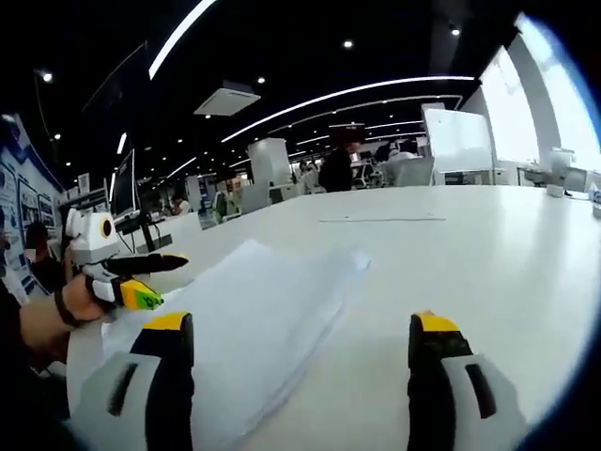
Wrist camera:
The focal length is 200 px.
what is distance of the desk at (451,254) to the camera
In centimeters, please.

20.1 centimeters

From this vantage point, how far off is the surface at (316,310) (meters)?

0.162 meters

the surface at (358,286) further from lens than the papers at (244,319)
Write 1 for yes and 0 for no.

1

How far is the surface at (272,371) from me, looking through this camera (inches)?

4.0 inches

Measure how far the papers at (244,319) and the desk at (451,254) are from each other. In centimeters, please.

25.5 centimeters

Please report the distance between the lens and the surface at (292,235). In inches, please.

16.6 inches

